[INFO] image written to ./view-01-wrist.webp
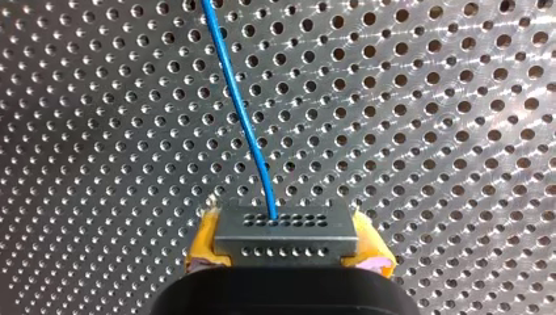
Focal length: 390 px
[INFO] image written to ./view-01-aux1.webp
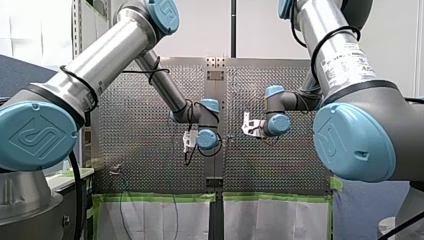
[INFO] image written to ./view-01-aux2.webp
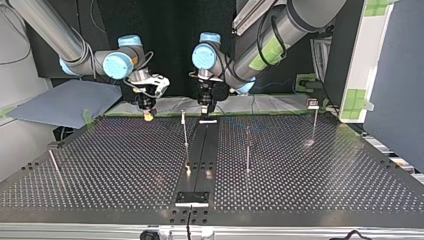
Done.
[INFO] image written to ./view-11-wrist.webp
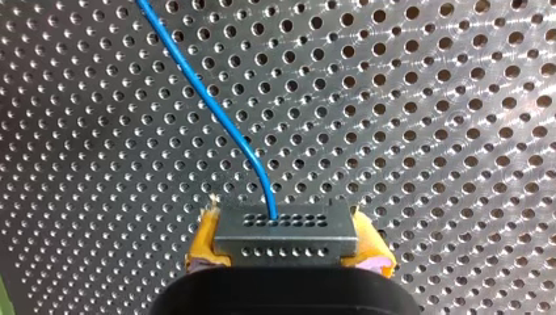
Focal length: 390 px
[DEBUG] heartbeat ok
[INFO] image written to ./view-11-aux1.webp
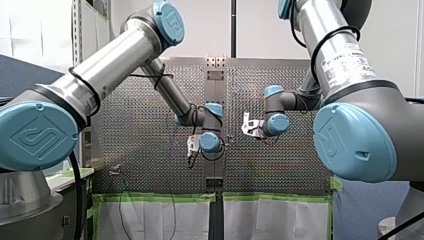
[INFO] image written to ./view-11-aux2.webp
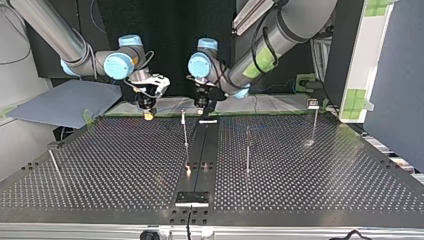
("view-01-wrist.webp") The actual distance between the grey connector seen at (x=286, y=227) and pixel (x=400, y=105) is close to 19 cm.
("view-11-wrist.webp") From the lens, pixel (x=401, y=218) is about 30 cm away.
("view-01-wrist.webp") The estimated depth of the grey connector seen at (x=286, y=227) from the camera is 11 cm.
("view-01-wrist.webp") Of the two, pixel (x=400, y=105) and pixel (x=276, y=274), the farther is pixel (x=400, y=105).
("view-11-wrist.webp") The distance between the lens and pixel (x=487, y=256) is 30 cm.
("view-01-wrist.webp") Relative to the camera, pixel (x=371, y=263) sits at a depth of 11 cm.
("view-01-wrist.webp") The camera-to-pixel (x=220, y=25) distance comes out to 27 cm.
